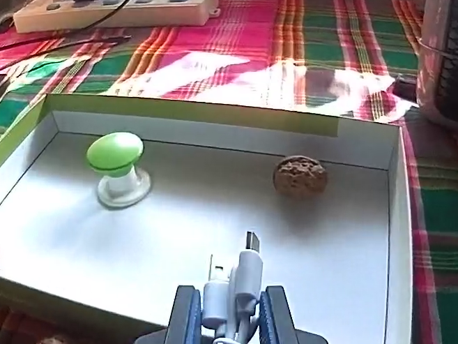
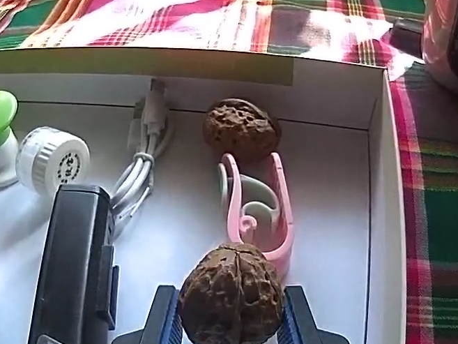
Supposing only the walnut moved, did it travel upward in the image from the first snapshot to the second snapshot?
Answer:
no
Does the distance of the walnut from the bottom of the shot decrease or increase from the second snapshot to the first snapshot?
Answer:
increase
